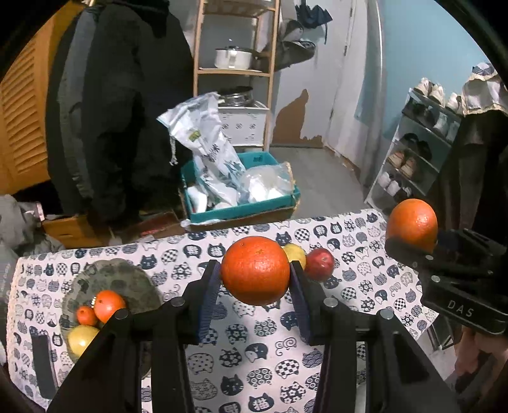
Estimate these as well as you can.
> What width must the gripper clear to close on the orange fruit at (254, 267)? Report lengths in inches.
~1.6 in
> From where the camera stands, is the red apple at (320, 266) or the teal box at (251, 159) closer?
the red apple
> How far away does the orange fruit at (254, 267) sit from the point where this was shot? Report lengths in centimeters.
~10.4 cm
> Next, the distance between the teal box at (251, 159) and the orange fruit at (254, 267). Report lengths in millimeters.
~708 mm
